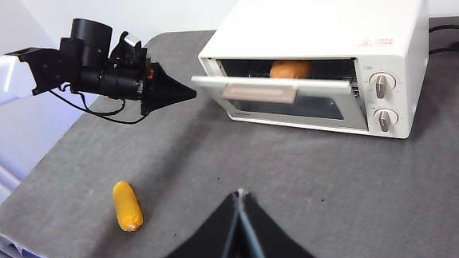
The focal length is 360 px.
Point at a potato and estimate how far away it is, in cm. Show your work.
Position in the image: (290, 69)
Edge pixels: (271, 68), (310, 70)
Size in the image = sqrt((310 - 271)^2 + (70 - 68)^2) = 39 px
True size: about 6.7 cm
Depth = focal length * true size / size in the image = 360 * 6.7 / 39 = 61.8 cm
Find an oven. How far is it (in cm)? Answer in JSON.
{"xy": [323, 17], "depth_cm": 61.7}
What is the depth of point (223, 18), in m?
1.097
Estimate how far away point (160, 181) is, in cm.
76.2
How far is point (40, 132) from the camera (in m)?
1.565
